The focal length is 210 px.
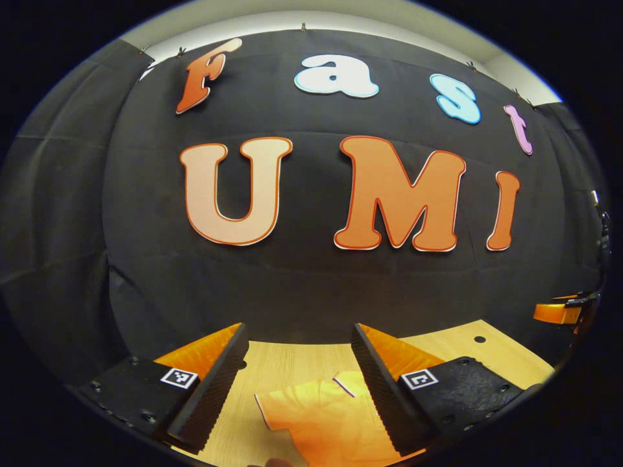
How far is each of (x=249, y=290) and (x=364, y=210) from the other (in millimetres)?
414

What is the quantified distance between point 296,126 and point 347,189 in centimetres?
21.7

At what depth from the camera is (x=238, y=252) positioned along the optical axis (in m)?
0.550

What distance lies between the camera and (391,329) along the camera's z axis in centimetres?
59.9

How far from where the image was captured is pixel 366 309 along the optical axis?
1.924 ft

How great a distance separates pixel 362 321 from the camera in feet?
1.976

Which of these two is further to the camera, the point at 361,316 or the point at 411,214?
the point at 361,316

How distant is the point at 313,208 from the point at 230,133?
1.051ft

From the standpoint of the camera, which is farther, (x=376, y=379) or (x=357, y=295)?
(x=357, y=295)

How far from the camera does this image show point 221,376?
0.258 feet

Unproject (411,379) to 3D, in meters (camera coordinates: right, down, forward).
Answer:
(0.047, 0.073, 0.062)

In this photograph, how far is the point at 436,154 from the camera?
0.430m

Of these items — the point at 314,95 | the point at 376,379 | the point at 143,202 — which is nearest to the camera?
the point at 376,379

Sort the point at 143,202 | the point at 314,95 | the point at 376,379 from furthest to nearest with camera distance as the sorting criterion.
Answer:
the point at 143,202, the point at 314,95, the point at 376,379

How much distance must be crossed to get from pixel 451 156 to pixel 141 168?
903mm

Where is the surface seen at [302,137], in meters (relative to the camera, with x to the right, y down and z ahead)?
(-0.018, -0.264, 0.452)

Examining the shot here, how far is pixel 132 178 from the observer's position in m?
0.448

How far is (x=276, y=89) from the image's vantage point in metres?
0.420

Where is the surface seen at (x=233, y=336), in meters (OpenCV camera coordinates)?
(-0.053, 0.081, 0.120)

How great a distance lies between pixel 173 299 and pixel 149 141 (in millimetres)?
598

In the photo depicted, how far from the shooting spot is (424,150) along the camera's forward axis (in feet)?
1.419

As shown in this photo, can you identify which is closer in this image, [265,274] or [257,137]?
[257,137]

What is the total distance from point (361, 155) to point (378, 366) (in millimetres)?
474
